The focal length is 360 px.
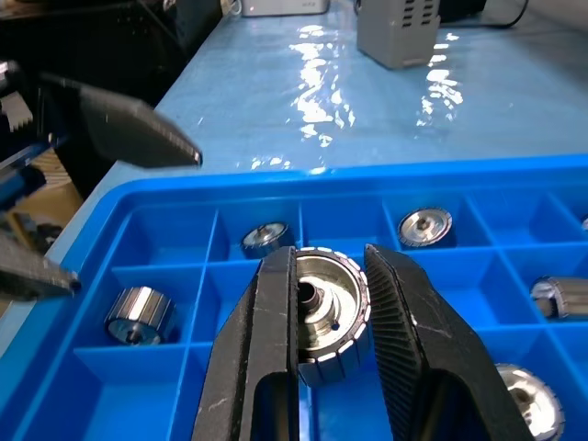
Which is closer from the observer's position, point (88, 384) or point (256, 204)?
point (88, 384)

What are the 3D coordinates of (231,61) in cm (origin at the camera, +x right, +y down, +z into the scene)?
(-10.1, -27.9, 62.7)

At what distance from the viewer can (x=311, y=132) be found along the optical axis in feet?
1.30

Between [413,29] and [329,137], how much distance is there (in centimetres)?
25.9

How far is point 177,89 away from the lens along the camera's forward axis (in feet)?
1.76

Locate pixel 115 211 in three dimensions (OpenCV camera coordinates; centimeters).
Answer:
(-10.4, -0.6, 21.4)

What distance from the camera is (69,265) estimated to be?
184mm

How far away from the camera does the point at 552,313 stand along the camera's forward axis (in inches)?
7.17

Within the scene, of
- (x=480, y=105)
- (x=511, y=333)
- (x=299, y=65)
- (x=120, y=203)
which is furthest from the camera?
(x=299, y=65)

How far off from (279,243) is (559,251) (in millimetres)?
158

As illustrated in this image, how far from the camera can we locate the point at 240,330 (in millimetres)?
68

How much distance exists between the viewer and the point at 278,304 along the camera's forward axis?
0.07m

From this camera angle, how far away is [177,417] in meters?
0.14

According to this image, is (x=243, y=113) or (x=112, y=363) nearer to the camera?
(x=112, y=363)

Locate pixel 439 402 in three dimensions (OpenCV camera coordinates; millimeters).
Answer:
(26, 31, 62)

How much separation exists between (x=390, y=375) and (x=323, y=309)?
0.02 meters

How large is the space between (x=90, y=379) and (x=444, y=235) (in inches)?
8.01

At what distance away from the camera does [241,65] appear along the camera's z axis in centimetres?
60.3

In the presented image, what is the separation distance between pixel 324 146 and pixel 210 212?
0.18 m

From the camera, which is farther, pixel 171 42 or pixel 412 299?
pixel 171 42

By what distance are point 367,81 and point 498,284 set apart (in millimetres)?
385

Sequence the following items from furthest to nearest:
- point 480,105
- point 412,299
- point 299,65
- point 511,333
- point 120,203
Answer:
point 299,65, point 480,105, point 120,203, point 511,333, point 412,299

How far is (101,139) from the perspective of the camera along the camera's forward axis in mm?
149
